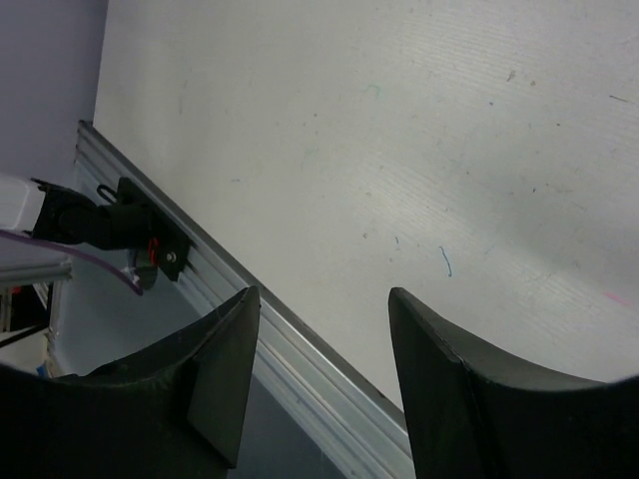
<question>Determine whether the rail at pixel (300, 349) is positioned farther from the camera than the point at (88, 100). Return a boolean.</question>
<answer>false</answer>
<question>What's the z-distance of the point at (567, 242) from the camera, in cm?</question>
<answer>24.5 cm</answer>
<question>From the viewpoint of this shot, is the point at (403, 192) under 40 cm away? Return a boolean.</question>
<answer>true</answer>
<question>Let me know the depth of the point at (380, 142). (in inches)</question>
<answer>12.7 in</answer>
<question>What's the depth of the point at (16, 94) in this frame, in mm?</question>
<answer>614 mm</answer>
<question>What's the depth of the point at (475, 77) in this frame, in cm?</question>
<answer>27.0 cm</answer>
